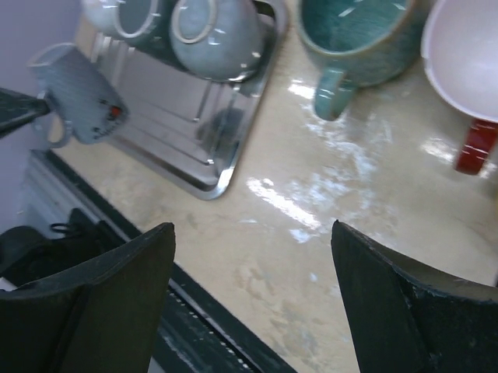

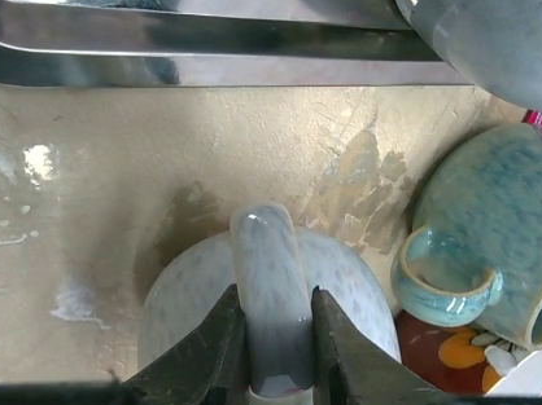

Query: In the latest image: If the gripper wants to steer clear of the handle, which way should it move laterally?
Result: left
